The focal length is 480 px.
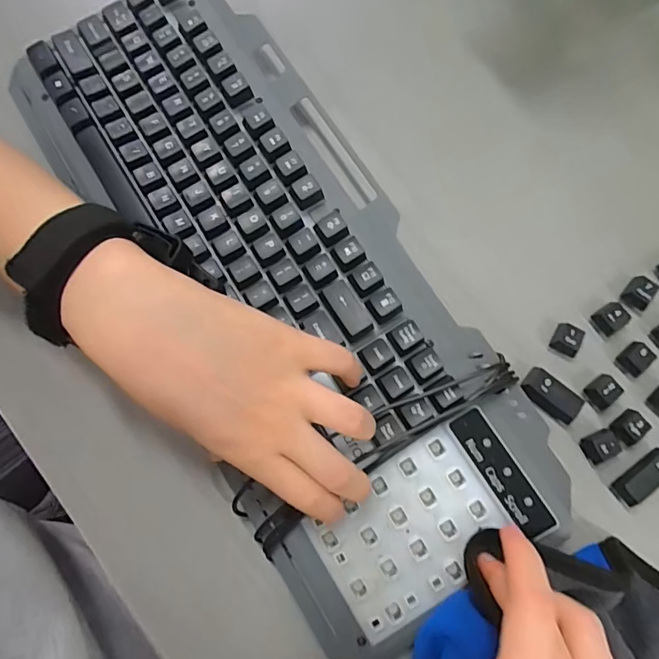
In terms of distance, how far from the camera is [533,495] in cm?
25.1

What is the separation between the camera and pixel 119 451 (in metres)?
0.28

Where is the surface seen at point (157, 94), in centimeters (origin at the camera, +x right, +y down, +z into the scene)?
(-11.0, -15.1, 31.1)

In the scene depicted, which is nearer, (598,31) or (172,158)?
(172,158)

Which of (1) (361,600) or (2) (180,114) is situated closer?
(1) (361,600)

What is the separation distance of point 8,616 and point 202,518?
0.10 meters

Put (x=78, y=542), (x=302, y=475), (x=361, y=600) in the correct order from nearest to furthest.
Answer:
(x=302, y=475) → (x=361, y=600) → (x=78, y=542)

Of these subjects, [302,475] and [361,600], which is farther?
[361,600]

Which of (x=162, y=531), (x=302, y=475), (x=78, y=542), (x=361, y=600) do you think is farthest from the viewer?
(x=78, y=542)

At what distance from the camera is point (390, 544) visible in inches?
9.95

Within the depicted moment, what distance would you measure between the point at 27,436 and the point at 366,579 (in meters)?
0.22

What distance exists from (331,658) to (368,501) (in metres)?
0.09

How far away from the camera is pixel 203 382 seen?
0.19 meters

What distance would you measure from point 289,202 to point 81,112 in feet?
0.49

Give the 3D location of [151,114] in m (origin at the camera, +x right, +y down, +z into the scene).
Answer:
(-0.114, -0.138, 0.310)

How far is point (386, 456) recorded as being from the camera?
0.26m

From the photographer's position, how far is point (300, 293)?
27.7 cm

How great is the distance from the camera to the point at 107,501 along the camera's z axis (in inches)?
11.01

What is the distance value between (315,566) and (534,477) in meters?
0.13

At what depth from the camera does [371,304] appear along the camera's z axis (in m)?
0.28

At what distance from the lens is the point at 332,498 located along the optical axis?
0.22 m

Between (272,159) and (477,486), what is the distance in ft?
0.74

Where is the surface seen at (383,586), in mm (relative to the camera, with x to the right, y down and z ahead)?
(28, 136, 247)
